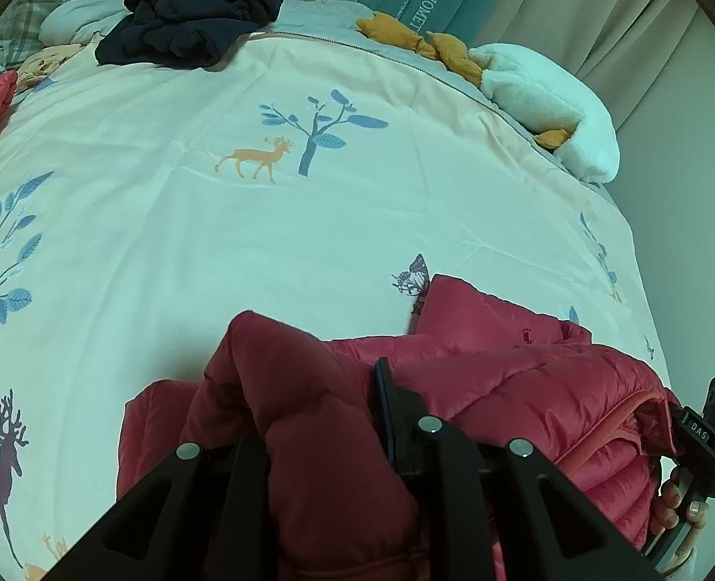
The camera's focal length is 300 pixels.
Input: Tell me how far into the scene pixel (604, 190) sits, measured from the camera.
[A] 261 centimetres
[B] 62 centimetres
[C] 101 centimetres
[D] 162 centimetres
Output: B
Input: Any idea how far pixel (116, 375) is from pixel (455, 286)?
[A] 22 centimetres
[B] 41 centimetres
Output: A
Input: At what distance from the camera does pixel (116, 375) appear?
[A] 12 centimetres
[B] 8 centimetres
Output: A
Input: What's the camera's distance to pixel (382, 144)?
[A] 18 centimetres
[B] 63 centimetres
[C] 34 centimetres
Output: C
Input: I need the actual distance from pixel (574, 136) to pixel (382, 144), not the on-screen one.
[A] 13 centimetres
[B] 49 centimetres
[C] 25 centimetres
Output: B
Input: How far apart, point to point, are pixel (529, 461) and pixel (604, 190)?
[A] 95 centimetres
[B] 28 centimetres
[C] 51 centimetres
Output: A
